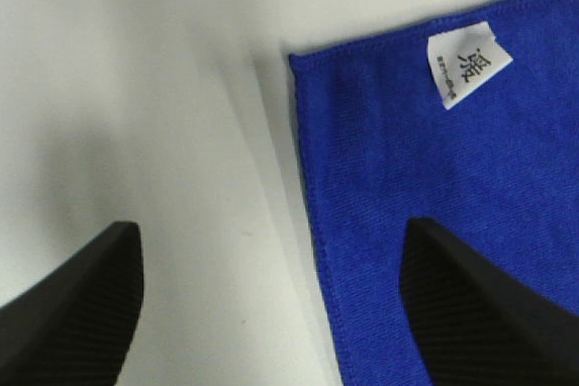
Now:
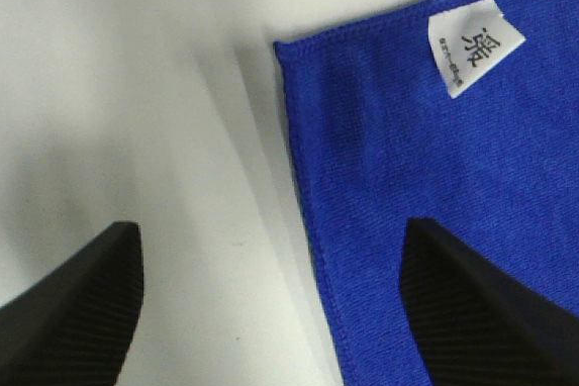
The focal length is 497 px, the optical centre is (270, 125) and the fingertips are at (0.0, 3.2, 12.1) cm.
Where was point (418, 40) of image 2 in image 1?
[418, 58]
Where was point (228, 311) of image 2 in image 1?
[235, 297]
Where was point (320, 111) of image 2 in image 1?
[328, 117]
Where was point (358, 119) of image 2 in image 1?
[361, 126]
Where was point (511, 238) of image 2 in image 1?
[500, 241]
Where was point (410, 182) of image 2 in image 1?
[407, 185]
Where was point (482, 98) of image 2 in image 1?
[475, 111]
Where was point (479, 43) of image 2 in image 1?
[472, 62]
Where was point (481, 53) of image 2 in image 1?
[473, 70]
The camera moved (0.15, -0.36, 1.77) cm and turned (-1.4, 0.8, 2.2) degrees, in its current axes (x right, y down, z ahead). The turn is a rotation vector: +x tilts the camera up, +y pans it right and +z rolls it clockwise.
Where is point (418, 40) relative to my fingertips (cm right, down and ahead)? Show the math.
Same point in image 1: (418, 58)
Lens distortion: small
Corrected for the turn = (418, 58) rotated by (1.4, -0.8, -2.2) degrees = (408, 40)
Parallax in x = 408 - 418 = -10 px
Pixels from centre = 408 - 270 = 138 px
Depth = (focal length * move right - pixels from centre * move ahead) / parallax = (497 * 0.15 - 138 * 1.77) / (-10) = (74.55 - 244.26) / (-10) = -169.71 / (-10) = 17.0 cm
Right of the camera = (x - centre x) * depth / focal length = (418 - 270) * 17.0 / 497 = 5.1 cm
Down from the camera = (y - centre y) * depth / focal length = (40 - 125) * 17.0 / 497 = -2.9 cm
From the fingertips = (right, down, depth) - fingertips = (5.1, -2.9, 17.0) - (0.0, 3.2, 12.1) = (5.1, -6.1, 4.9) cm
Between the fingers? no
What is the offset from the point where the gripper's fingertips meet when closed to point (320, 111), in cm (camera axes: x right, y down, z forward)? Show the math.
Same point in image 1: (328, 117)
Lens distortion: small
Corrected for the turn = (328, 117) rotated by (1.4, -0.8, -2.2) degrees = (320, 103)
Parallax in y = 103 - 111 = -8 px, too small to triangulate
Depth: about 16.1 cm
Right of the camera = (x - centre x) * depth / focal length = (320 - 270) * 16.1 / 497 = 1.6 cm
Down from the camera = (y - centre y) * depth / focal length = (111 - 125) * 16.1 / 497 = -0.5 cm
From the fingertips = (right, down, depth) - fingertips = (1.6, -0.5, 16.1) - (0.0, 3.2, 12.1) = (1.6, -3.7, 4.0) cm
Between the fingers? no
